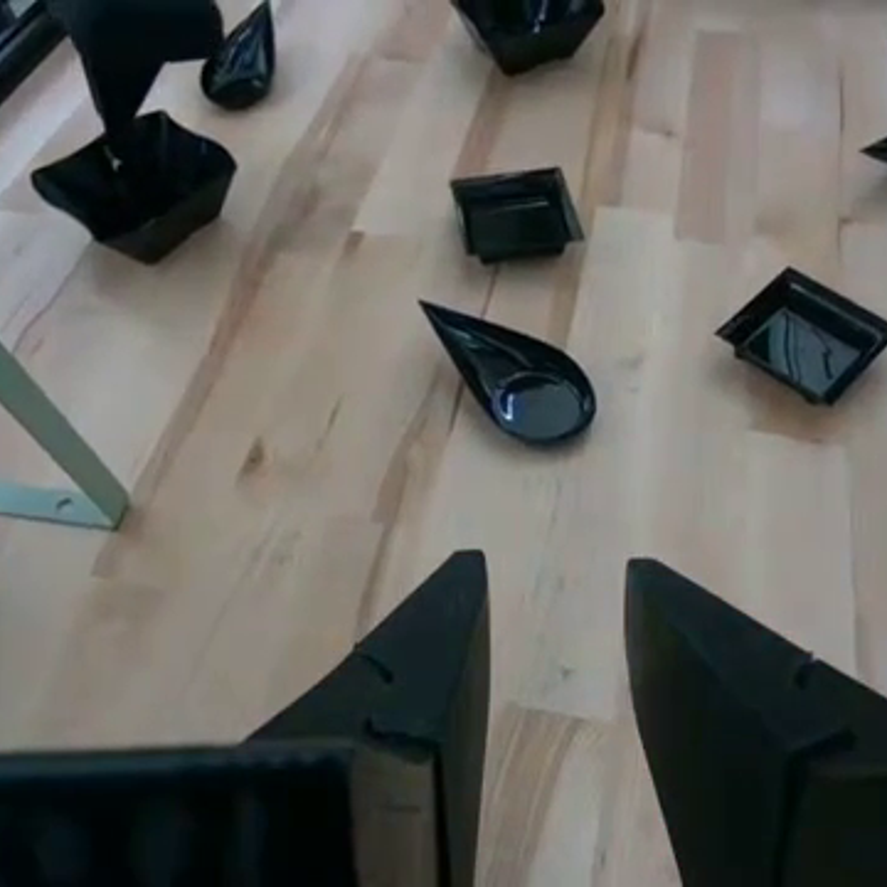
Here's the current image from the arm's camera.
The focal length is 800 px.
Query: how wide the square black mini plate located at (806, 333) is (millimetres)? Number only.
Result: 61
